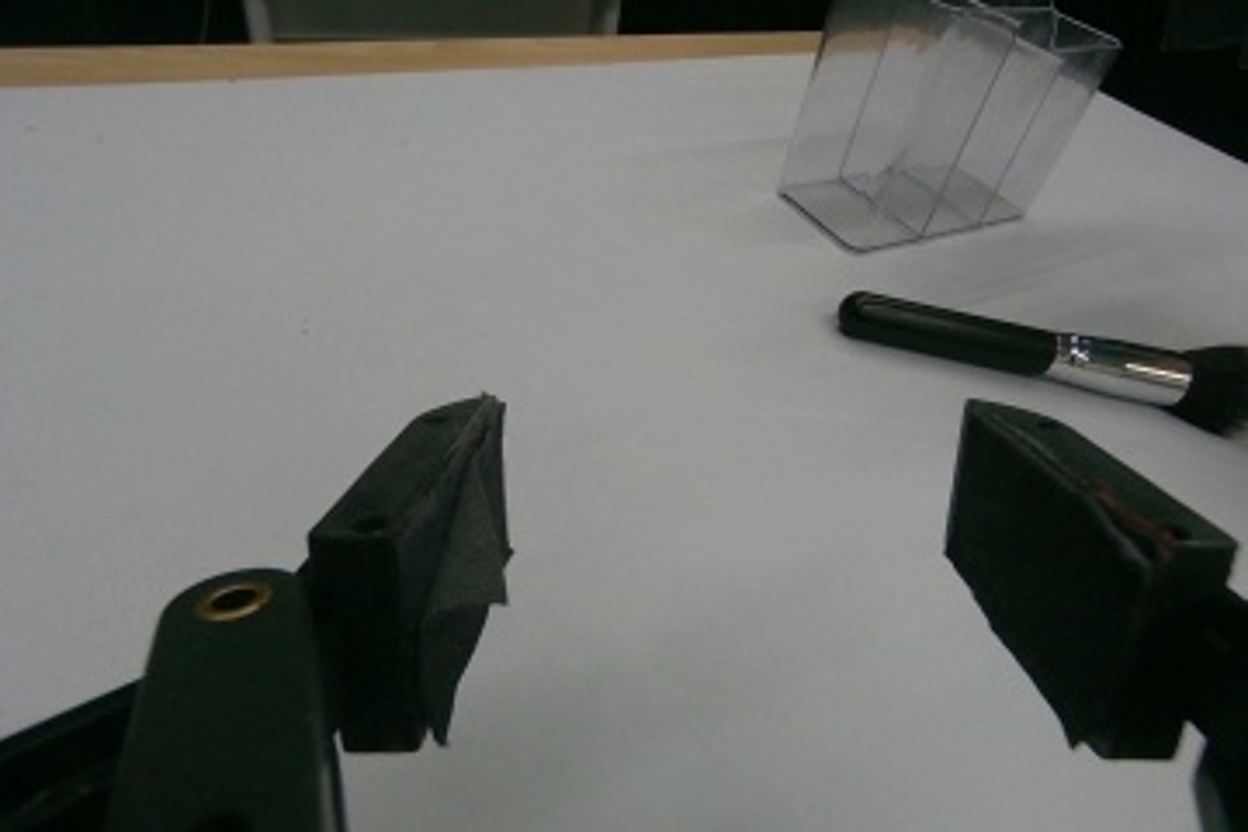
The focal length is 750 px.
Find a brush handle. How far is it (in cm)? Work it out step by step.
Pixel: (1010, 348)
Edges: (839, 311), (1053, 357)
Span in pixels = sqrt((1053 - 839)^2 + (357 - 311)^2) = 219 px
True span ≈ 8.0 cm
Depth = focal length * true span / span in pixels = 750 * 8.0 / 219 = 27.4 cm
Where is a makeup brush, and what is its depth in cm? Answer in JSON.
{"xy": [1215, 386], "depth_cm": 26.9}
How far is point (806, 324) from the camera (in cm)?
28.6
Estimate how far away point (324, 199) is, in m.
0.29
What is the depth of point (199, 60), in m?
0.38
